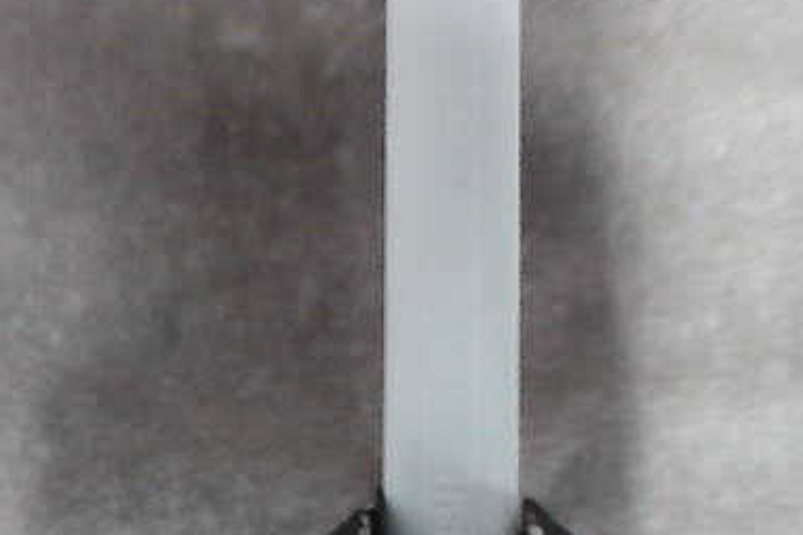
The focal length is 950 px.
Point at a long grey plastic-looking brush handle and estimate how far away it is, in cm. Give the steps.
Location: (449, 319)
Opposite edges: (387, 284), (517, 285)
Apparent size = √((517 - 387)² + (285 - 284)²) = 130 px
True size ≈ 1.6 cm
Distance = focal length × true size / apparent size = 950 × 1.6 / 130 = 11.7 cm
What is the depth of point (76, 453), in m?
0.142
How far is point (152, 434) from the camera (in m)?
0.145
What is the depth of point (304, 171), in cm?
15.7
